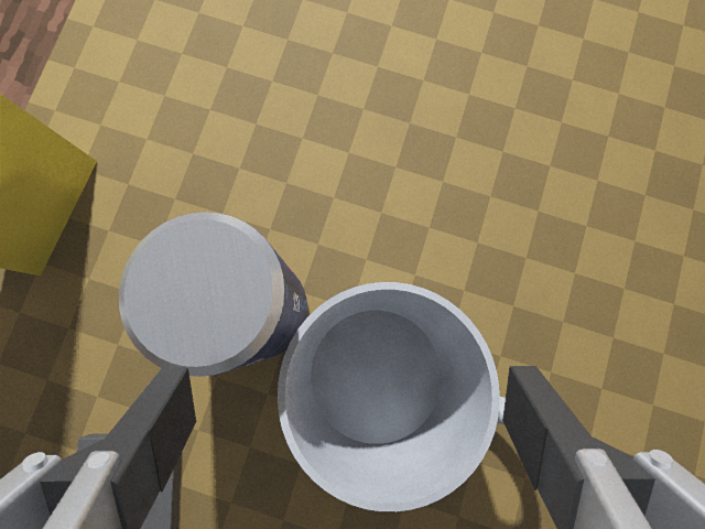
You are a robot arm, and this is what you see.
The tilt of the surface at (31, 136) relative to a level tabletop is 90°.
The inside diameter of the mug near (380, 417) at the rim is 0.093 metres.
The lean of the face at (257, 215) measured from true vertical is 90°.
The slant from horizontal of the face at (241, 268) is 0°.
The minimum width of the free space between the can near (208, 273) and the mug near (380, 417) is 0.005 metres.
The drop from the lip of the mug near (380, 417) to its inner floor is 0.086 metres.
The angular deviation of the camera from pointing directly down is 9°.
